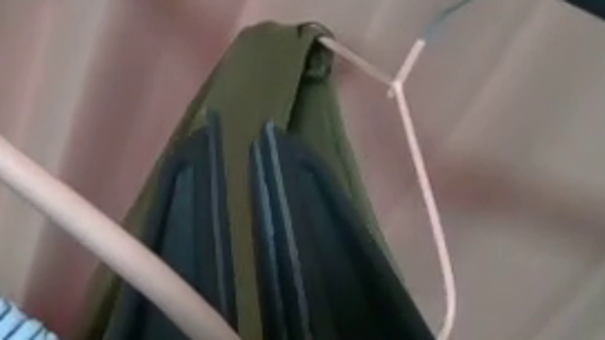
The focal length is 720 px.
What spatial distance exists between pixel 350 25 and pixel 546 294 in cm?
25.5

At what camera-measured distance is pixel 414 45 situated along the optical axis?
49.9 cm

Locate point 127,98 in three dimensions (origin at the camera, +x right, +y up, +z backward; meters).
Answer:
(-0.150, 0.061, -0.607)

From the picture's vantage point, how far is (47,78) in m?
0.60

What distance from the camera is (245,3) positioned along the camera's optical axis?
53.6 centimetres

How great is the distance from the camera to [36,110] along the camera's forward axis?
24.41 inches

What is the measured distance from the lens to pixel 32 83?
23.80 inches

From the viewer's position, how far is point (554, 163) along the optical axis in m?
0.52

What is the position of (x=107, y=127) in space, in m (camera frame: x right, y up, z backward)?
(-0.172, 0.038, -0.625)

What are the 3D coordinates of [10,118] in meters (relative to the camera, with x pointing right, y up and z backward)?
(-0.267, 0.047, -0.633)

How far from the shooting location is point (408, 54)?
0.52 meters

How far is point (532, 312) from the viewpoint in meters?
0.59

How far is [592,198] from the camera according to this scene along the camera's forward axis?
0.53 metres
